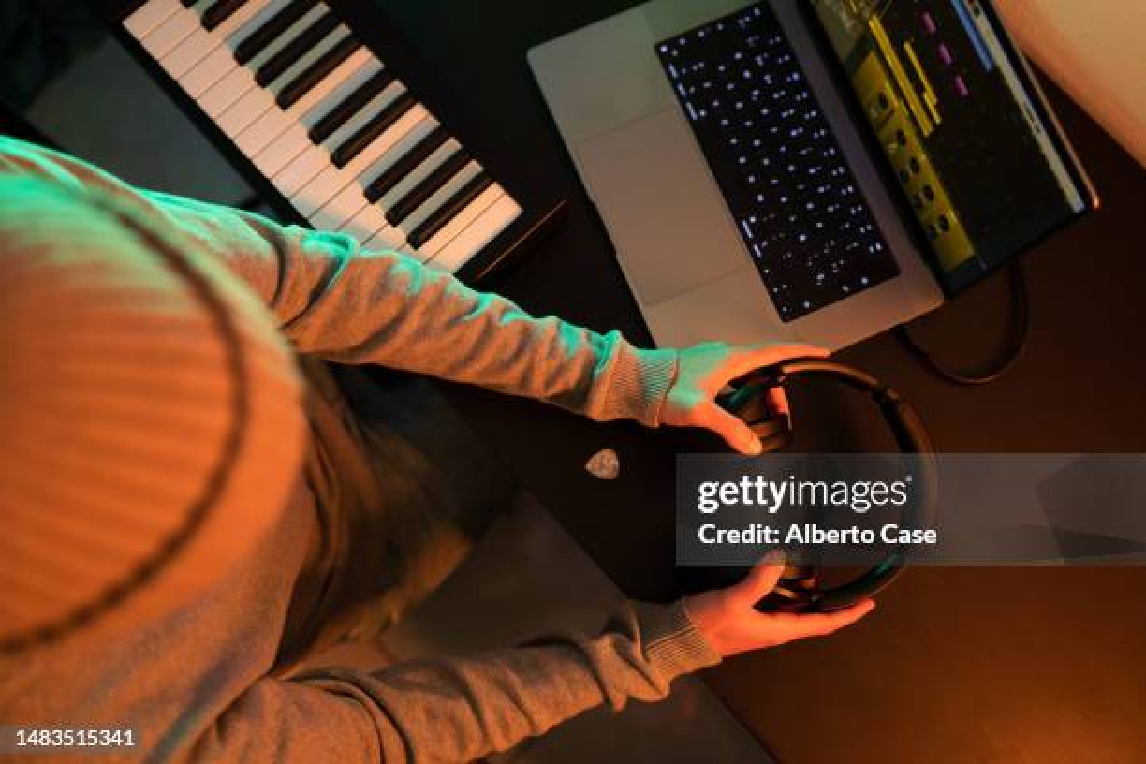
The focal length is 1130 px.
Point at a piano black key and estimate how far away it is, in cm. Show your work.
Location: (405, 163)
Endpoints: (367, 197), (444, 130)
Size in pixels = √((444 - 367)² + (197 - 130)²) = 102 px
Physical size ≈ 8.9 cm
Distance from the camera = focal length × physical size / size in pixels = 1130 × 8.9 / 102 = 98.6 cm
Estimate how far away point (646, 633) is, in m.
0.94
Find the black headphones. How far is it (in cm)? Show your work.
Location: (781, 437)
Endpoints: (815, 358), (860, 600)
Size in pixels = √((860 - 815)² + (600 - 358)²) = 246 px
Physical size ≈ 19.7 cm
Distance from the camera = focal length × physical size / size in pixels = 1130 × 19.7 / 246 = 90.5 cm
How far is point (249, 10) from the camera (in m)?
1.01
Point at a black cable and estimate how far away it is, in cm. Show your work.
Location: (1004, 360)
Endpoints: (931, 369), (1028, 311)
Size in pixels = √((1028 - 931)² + (369 - 311)²) = 113 px
Physical size ≈ 9.8 cm
Distance from the camera = focal length × physical size / size in pixels = 1130 × 9.8 / 113 = 98.0 cm
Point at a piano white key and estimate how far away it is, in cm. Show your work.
Location: (330, 145)
Endpoints: (279, 190), (399, 83)
Size in pixels = √((399 - 279)² + (190 - 83)²) = 161 px
Physical size ≈ 14.2 cm
Distance from the camera = focal length × physical size / size in pixels = 1130 × 14.2 / 161 = 99.7 cm
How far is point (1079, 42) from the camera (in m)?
0.95
